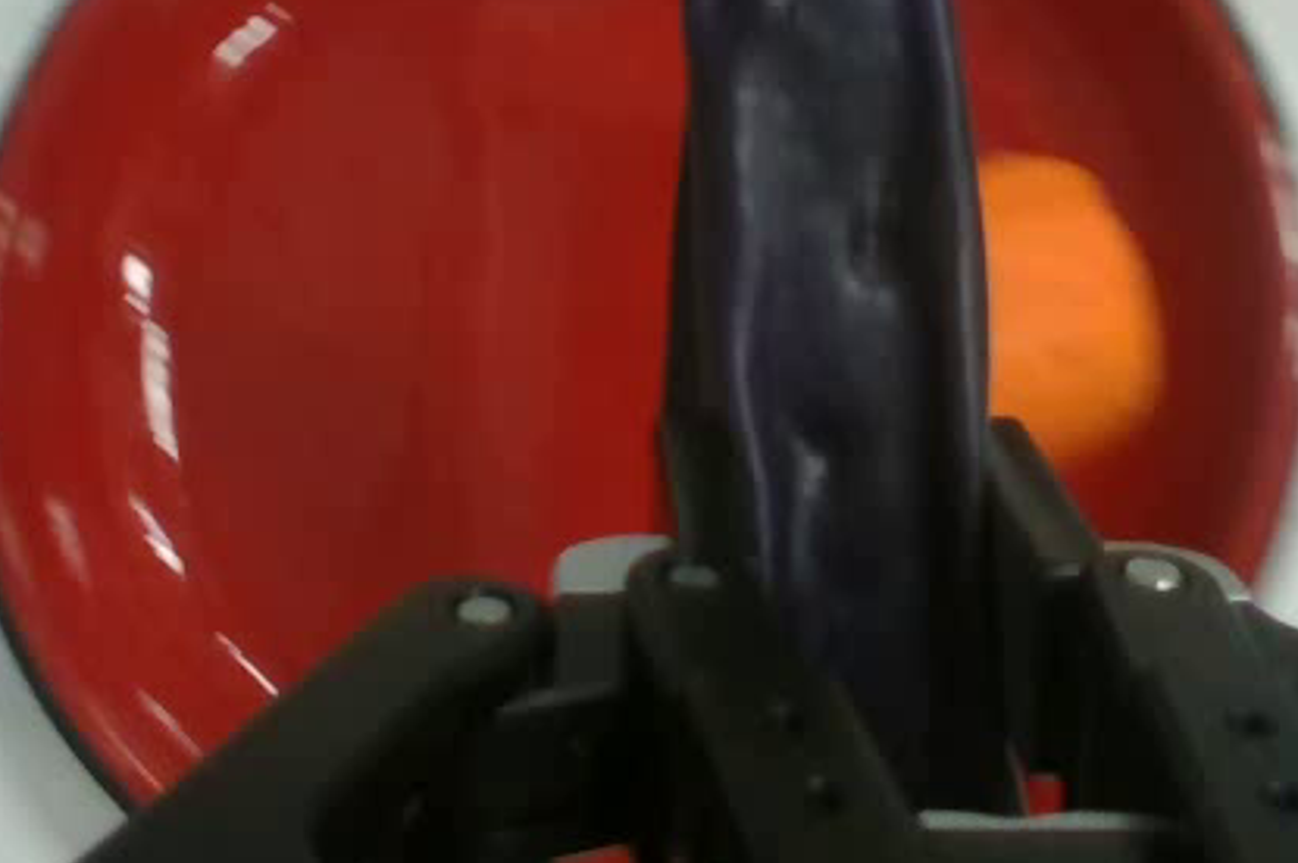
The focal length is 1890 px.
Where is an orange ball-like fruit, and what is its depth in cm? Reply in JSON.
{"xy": [1077, 307], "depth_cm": 31.0}
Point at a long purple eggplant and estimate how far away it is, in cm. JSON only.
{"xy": [808, 148], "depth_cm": 16.6}
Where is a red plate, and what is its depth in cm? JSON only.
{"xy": [342, 342], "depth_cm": 35.2}
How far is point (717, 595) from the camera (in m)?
0.131
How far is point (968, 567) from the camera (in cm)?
16.0
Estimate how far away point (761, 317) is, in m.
0.164
